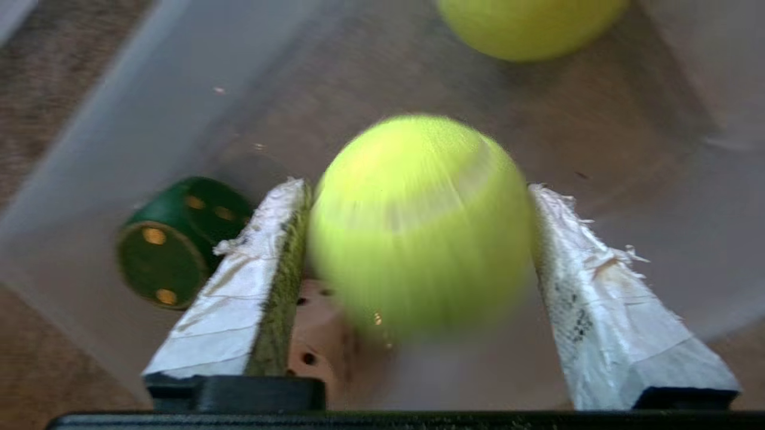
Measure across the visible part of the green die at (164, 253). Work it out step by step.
True span ≈ 6.6 cm
Edge pixels: (137, 294), (214, 179)
Span in the image = sqrt((214 - 137)^2 + (294 - 179)^2) = 138 px
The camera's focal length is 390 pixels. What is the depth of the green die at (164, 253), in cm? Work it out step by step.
Distance from the camera = focal length * true span / span in the image = 390 * 6.6 / 138 = 18.7 cm
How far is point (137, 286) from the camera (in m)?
0.185
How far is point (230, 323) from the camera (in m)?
0.078
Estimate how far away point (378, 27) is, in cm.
18.5
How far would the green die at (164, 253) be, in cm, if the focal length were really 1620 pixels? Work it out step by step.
Distance from the camera = focal length * true span / span in the image = 1620 * 6.6 / 138 = 77.5 cm
